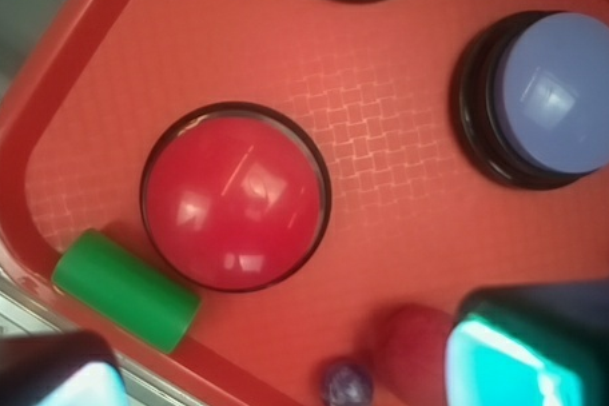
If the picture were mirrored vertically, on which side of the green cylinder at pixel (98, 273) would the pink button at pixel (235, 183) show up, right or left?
right
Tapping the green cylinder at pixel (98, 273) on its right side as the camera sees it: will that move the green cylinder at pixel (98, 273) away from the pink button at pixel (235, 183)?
yes
